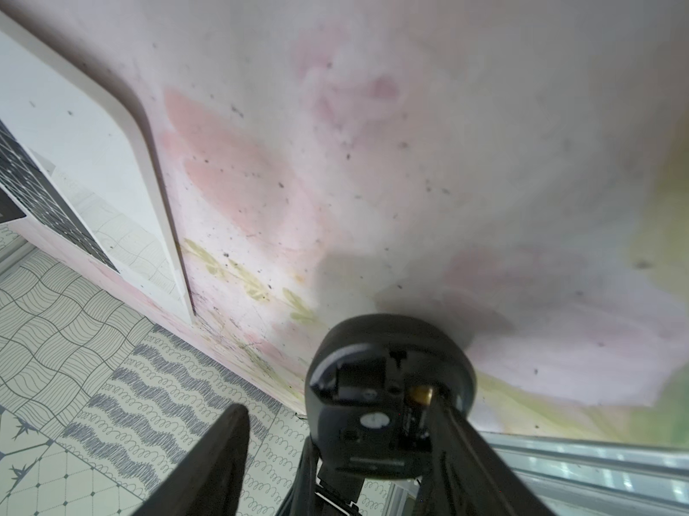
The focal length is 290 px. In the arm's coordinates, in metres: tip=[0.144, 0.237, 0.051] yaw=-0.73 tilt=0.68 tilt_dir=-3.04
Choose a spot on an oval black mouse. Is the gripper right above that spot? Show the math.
Oval black mouse: pixel (392, 357)
Where the gripper would land: (347, 396)
Offset right in the picture ≈ 0.008 m
Offset up in the picture ≈ 0.012 m
Picture right, in the arm's axes = (cos(yaw), sin(yaw)) = (cos(-0.73), sin(-0.73)) = (0.745, -0.667)
Picture up, in the arm's axes = (-sin(yaw), cos(yaw)) = (0.667, 0.745)
Move = offset right · picture right + offset up · picture up = 0.008 · (0.745, -0.667) + 0.012 · (0.667, 0.745) = (0.014, 0.004) m
Target = tip + move = (0.144, 0.237) + (0.014, 0.004) = (0.158, 0.241) m
Distance to move = √(0.014² + 0.004²) = 0.015 m
Lined up (within 0.02 m)? 0.015 < 0.02, so yes
